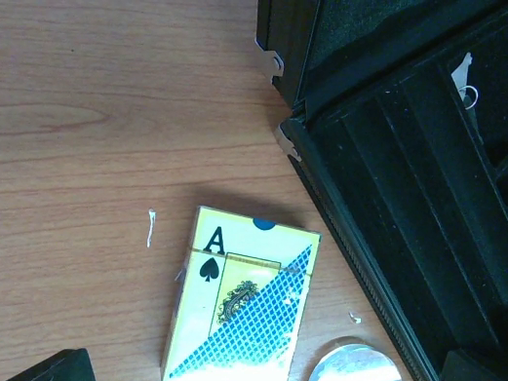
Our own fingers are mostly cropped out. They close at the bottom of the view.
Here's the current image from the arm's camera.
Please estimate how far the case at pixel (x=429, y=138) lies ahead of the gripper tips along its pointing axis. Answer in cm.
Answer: Roughly 15.3 cm ahead of the tips.
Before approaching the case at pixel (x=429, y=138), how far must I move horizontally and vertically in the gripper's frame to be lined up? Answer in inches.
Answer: Shift 3.7 in to the right and 1.2 in up.
